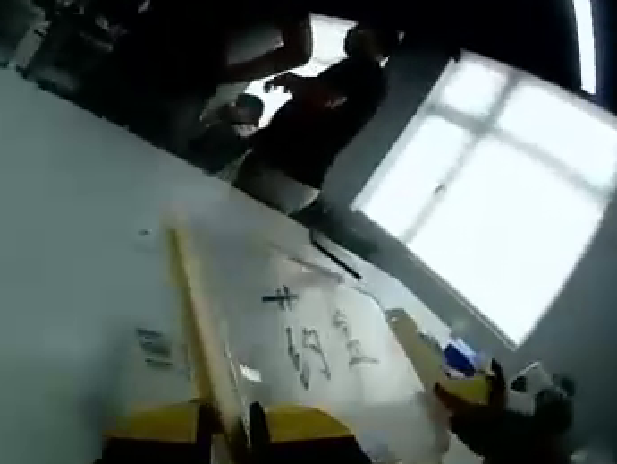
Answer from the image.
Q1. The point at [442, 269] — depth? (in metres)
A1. Approximately 2.678 metres.

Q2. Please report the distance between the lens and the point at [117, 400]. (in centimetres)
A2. Approximately 20.5 centimetres.

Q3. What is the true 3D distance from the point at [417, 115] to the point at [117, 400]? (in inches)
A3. Approximately 135.3 inches.

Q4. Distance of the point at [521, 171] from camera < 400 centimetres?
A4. Yes.

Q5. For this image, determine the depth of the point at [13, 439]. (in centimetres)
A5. Approximately 12.4 centimetres.

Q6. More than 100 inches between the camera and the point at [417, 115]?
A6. Yes.

